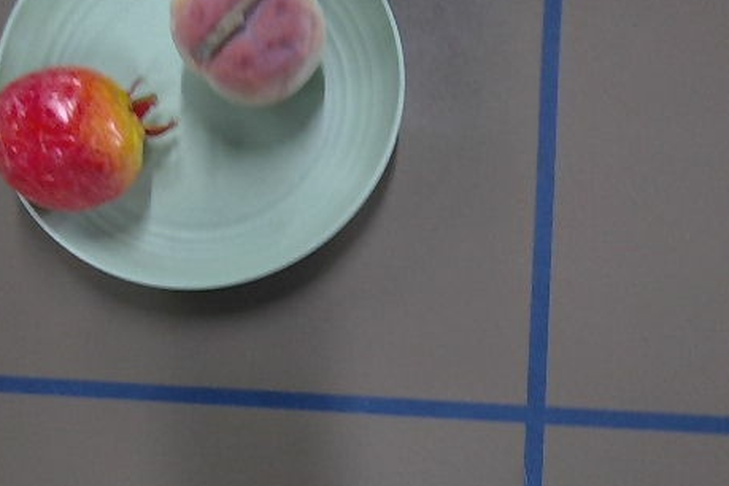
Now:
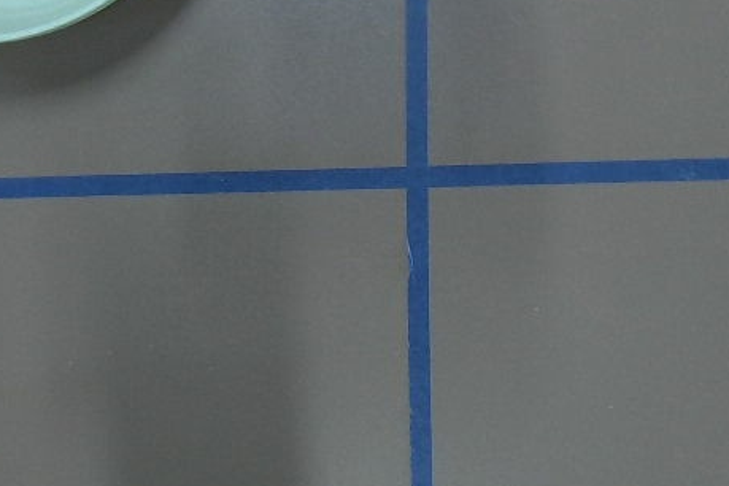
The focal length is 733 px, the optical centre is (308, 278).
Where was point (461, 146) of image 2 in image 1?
[573, 392]
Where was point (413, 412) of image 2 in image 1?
out of view
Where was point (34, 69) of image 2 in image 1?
[211, 298]
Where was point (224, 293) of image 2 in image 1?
out of view
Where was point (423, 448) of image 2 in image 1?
out of view
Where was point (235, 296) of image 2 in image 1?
out of view
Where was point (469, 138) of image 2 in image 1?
[580, 386]
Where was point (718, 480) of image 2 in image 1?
out of view
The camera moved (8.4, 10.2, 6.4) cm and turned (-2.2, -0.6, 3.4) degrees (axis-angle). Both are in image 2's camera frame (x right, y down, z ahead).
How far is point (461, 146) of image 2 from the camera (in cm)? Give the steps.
Match in image 1: (573, 392)
Lens distortion: small
Corrected for the turn = (573, 392) rotated by (2.2, 0.6, -3.4) degrees = (586, 348)
Parallax in y = 348 − 146 = 202 px
Pixels from centre = 348 − 278 = 70 px
Depth = (focal length × move down − pixels from centre × move ahead) / parallax = (733 × 10.2 − 70 × 6.4) / 202 = (7476.6 − 448) / 202 = 7028.6 / 202 = 34.8 cm
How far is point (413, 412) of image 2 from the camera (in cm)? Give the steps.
Match in image 1: out of view, so can't triangulate
Depth ≈ 35.2 cm
